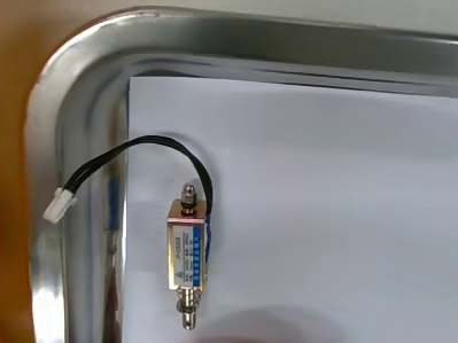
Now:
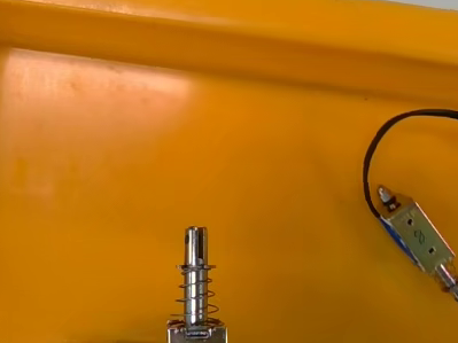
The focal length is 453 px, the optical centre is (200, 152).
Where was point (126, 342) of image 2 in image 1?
out of view
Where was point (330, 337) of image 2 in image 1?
out of view
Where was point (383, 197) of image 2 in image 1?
out of view
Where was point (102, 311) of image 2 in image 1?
out of view
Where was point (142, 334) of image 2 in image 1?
out of view
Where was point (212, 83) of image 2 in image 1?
out of view
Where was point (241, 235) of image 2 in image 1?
out of view
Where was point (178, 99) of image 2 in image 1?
out of view
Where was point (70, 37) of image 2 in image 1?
out of view
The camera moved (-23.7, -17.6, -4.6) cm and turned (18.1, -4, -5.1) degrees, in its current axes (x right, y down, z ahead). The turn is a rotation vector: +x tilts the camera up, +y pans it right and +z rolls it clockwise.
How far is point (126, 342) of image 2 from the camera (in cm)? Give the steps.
In image 1: out of view, so can't triangulate
Depth ≈ 20.1 cm
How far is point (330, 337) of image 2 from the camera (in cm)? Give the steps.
In image 1: out of view, so can't triangulate
Depth ≈ 19.9 cm
